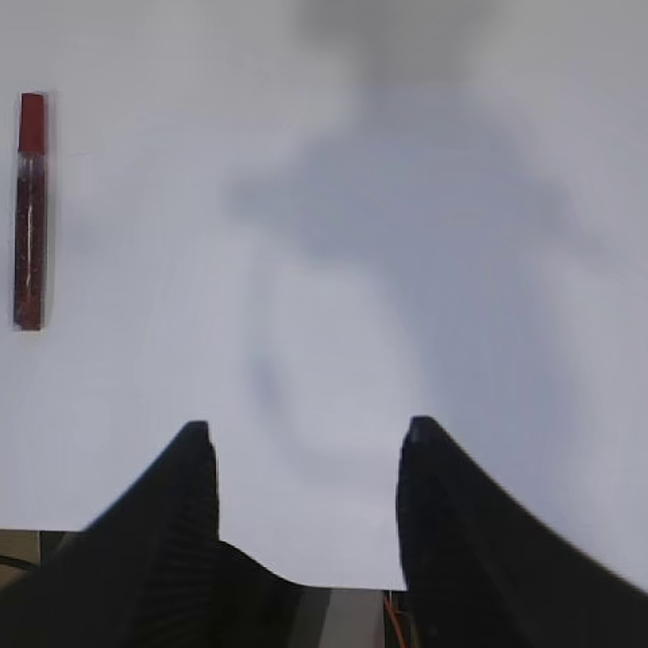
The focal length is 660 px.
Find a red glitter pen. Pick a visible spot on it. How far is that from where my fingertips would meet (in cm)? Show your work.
Where the fingertips would meet: pixel (304, 437), depth ≈ 12.1 cm
Red glitter pen: pixel (30, 235), depth ≈ 36.3 cm
Ahead = object depth - fingertip depth = 36.3 - 12.1 = 24.2 cm
Right of the fingertips ≈ -15.2 cm
Down from the fingertips ≈ -6.0 cm
Total distance = √(ahead² + right² + down²) = √(24.2² + (-15.2)² + (-6.0)²) = 29.2 cm
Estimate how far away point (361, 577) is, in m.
0.350
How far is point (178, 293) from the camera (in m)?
0.364
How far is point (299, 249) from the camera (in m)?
0.356
